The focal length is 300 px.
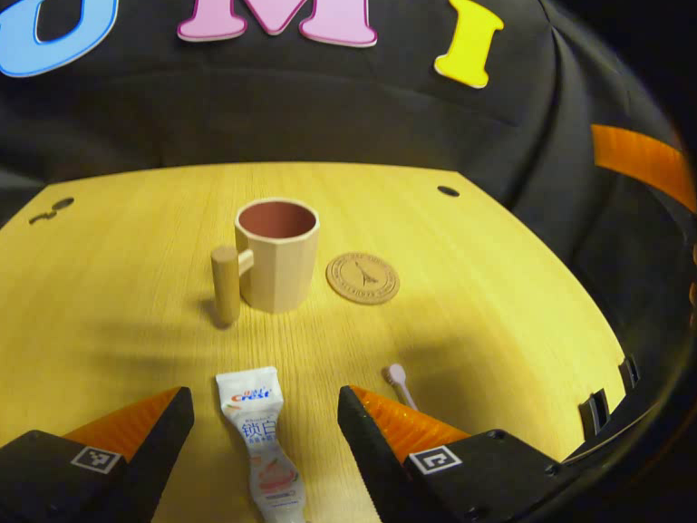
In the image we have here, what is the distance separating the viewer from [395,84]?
48.4 cm

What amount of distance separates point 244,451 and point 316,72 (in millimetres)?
621

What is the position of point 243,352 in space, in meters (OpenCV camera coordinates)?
(-0.093, 0.096, 0.242)

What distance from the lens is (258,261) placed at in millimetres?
243

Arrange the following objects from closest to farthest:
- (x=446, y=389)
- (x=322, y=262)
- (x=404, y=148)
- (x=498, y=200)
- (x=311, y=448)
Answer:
1. (x=311, y=448)
2. (x=446, y=389)
3. (x=322, y=262)
4. (x=404, y=148)
5. (x=498, y=200)

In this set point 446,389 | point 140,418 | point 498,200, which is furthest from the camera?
point 498,200

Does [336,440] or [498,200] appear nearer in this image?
[336,440]

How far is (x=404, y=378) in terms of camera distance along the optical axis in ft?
0.82

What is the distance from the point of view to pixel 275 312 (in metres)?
0.28

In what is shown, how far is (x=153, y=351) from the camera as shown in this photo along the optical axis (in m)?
0.21

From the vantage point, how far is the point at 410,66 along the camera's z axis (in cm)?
45.3

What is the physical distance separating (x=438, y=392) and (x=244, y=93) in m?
0.59

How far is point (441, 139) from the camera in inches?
24.27

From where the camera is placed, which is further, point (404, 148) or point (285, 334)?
point (404, 148)

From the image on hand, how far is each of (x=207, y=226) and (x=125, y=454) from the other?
0.37m

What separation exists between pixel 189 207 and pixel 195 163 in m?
0.19

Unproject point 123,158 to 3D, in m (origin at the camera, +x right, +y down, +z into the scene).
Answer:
(-0.449, -0.258, 0.435)

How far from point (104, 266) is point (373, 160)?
1.940 ft

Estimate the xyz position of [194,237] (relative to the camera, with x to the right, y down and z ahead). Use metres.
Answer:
(-0.206, -0.038, 0.351)

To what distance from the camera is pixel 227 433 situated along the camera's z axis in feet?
0.58

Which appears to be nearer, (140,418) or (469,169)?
(140,418)

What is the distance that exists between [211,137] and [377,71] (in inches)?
14.44

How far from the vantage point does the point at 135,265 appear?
0.29 meters
